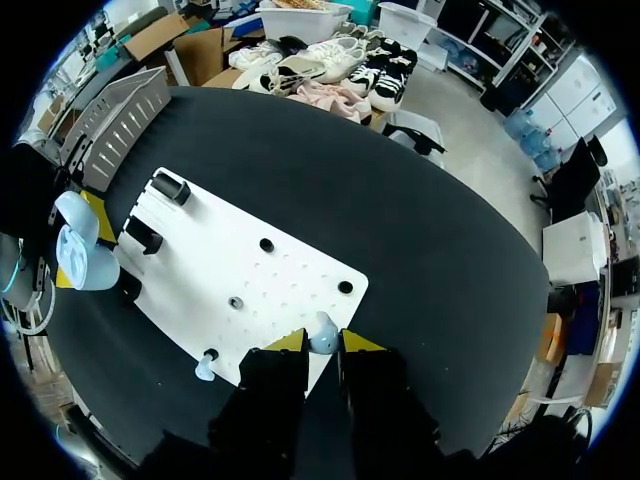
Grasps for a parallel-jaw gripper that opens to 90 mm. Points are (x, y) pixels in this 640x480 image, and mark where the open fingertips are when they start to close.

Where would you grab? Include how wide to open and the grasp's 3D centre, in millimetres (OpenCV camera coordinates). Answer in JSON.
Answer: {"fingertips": [[177, 186], [201, 214]], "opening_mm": 57, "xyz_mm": [-145, -55, 187]}

